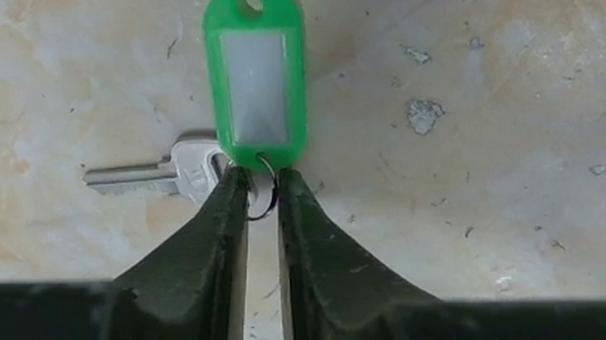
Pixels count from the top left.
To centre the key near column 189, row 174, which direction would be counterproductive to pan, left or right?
right
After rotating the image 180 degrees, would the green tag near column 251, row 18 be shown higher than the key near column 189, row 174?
no
